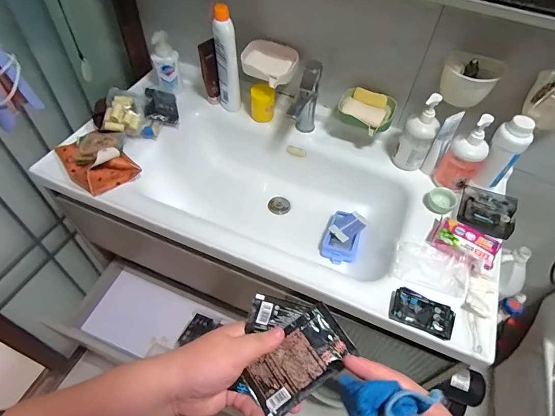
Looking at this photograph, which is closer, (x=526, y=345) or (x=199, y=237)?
(x=199, y=237)

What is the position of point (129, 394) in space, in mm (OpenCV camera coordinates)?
(-119, 149, 281)

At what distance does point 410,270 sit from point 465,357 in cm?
17.2

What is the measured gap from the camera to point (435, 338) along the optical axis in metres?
0.606

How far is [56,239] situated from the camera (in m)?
1.010

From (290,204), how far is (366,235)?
0.725 feet

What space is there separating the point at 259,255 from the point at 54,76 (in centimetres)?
66.9

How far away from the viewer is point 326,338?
32.1 cm

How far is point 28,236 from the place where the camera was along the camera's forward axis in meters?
0.954

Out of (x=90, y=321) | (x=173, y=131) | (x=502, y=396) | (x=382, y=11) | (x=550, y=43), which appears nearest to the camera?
(x=550, y=43)

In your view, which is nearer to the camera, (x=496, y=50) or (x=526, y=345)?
(x=496, y=50)

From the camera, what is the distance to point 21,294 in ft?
3.155

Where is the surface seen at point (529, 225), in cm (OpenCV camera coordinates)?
(66.3, 4.7, 91.2)

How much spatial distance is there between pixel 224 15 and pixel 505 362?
139.4cm

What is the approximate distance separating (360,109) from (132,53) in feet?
2.248

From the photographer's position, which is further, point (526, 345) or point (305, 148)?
point (526, 345)

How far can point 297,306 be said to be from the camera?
1.078 feet

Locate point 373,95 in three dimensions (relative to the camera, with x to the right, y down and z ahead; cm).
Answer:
(23.4, -27.1, 85.9)

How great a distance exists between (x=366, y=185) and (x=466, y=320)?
423 mm

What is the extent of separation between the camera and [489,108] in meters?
0.746

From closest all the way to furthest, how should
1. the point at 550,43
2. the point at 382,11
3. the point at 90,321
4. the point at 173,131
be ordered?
the point at 550,43 → the point at 382,11 → the point at 173,131 → the point at 90,321

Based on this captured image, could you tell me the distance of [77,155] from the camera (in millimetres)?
813

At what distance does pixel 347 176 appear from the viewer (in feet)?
3.120
